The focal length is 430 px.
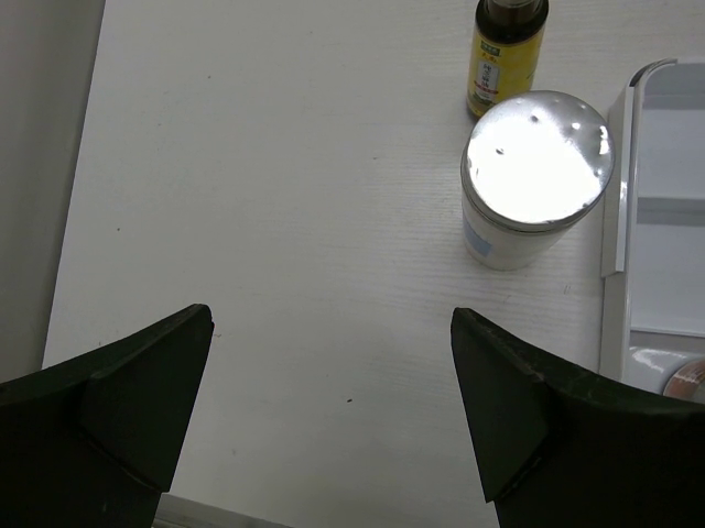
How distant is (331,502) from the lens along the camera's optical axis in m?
0.324

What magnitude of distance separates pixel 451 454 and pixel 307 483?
112 millimetres

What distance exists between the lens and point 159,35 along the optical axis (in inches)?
16.45

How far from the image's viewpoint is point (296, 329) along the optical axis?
347mm

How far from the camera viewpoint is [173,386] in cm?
12.0

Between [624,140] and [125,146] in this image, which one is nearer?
[624,140]

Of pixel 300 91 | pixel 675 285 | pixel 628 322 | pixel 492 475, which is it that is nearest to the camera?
pixel 492 475

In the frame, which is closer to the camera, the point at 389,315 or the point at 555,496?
the point at 555,496

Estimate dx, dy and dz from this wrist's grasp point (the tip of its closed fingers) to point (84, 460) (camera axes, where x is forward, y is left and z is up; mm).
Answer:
(-69, 44, -20)

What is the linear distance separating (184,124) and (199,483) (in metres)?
0.315

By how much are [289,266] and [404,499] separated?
196 millimetres

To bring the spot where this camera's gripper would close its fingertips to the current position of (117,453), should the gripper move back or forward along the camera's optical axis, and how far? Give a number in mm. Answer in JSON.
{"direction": "back", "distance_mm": 58}

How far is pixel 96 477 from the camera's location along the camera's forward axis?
0.277ft

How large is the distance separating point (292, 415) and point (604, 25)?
0.375 meters

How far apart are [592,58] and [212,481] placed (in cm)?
43.9

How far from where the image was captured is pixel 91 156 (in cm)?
42.3

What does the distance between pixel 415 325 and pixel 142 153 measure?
11.77 inches

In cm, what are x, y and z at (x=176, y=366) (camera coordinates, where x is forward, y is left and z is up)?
(12.2, 4.7, -2.8)

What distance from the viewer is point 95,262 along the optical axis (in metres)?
0.407

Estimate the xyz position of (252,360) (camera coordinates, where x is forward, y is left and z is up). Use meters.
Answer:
(0.354, 0.075, -0.075)

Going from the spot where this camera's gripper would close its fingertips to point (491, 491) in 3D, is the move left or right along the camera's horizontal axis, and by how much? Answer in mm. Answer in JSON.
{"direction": "right", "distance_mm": 42}

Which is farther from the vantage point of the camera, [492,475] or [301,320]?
[301,320]

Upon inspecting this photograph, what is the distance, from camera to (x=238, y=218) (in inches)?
14.65

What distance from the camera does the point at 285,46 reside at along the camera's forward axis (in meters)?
0.380

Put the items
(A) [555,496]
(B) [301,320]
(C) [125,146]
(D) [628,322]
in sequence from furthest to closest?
(C) [125,146], (B) [301,320], (D) [628,322], (A) [555,496]

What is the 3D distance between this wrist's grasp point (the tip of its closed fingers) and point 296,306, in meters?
0.203

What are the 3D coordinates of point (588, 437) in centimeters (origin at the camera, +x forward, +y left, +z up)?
(6.4, -3.7, -2.5)
